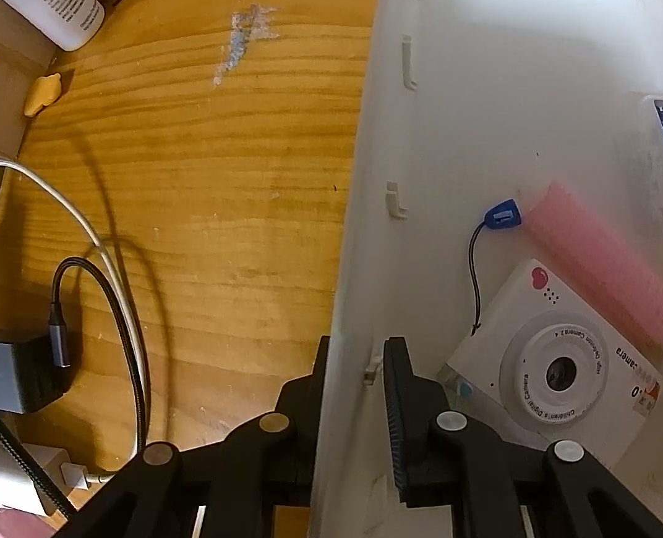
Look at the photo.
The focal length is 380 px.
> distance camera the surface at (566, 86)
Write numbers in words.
fourteen centimetres
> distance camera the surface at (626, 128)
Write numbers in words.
thirteen centimetres
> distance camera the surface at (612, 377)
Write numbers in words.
eleven centimetres
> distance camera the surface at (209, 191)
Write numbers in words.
seventeen centimetres
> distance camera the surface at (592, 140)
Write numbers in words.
fourteen centimetres
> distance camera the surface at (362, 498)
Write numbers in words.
fourteen centimetres
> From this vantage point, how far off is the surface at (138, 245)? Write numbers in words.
seventeen centimetres
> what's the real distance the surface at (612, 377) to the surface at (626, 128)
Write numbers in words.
twelve centimetres
